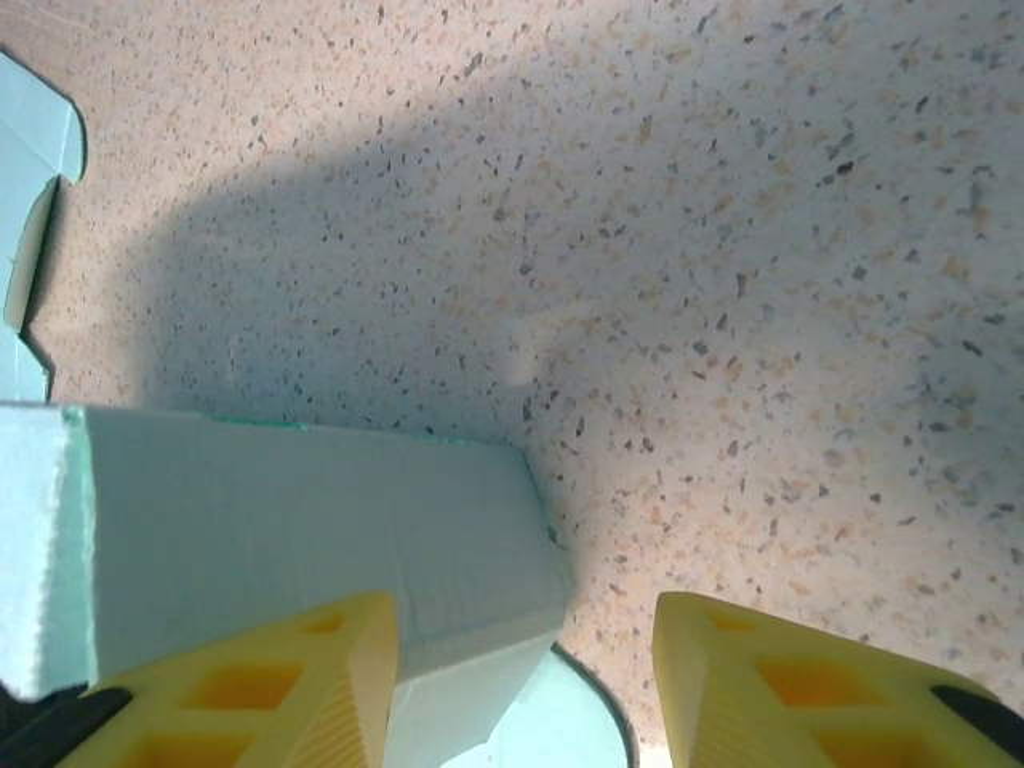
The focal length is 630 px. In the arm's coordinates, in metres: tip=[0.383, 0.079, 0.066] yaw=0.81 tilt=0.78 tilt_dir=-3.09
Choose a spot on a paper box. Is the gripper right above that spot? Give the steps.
Paper box: pixel (165, 535)
Where the gripper would land: (671, 555)
Offset right in the image ≈ -0.039 m
Offset up in the image ≈ 0.014 m
Image right, in the arm's axes = (cos(yaw), sin(yaw)) = (cos(0.81), sin(0.81)) = (0.689, 0.724)
Image up, in the arm's axes = (-sin(yaw), cos(yaw)) = (-0.724, 0.689)
Move = offset right * image right + offset up * image up = -0.039 * (0.689, 0.724) + 0.014 * (-0.724, 0.689) = (-0.037, -0.019) m
Target = tip + move = (0.383, 0.079) + (-0.037, -0.019) = (0.346, 0.060) m
Distance to move = sqrt((-0.037)^2 + (-0.019)^2) = 0.042 m
Lined up (within 0.02 m)? 0.042 >= 0.02, so no
